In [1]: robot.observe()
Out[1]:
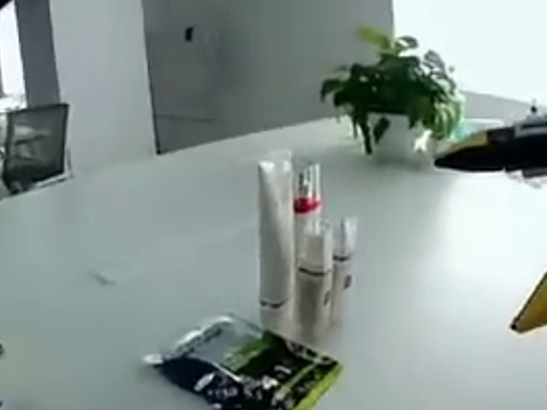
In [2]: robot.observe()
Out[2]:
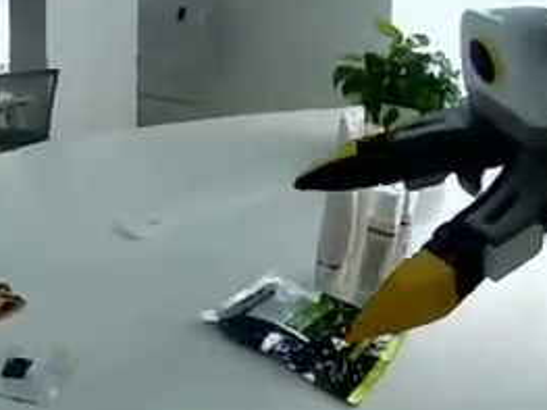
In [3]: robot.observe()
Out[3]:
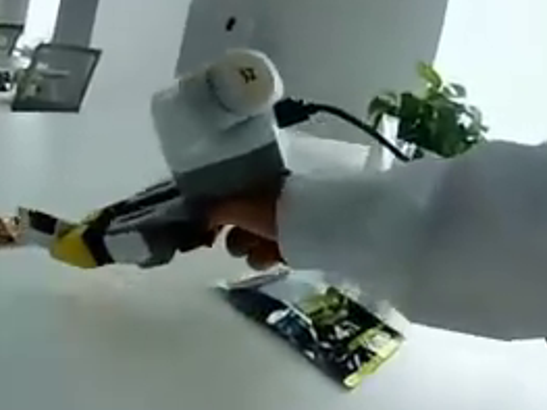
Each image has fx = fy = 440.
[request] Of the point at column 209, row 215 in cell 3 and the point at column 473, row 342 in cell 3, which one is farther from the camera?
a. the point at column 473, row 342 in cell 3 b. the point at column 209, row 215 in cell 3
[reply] a
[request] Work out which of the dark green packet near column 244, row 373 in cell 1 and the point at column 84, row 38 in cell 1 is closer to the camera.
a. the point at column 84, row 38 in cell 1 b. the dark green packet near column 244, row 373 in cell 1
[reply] b
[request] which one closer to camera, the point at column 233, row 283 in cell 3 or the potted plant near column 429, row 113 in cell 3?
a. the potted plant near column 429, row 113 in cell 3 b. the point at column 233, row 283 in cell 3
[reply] b
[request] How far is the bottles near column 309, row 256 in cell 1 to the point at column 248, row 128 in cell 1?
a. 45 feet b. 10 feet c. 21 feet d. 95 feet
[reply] b
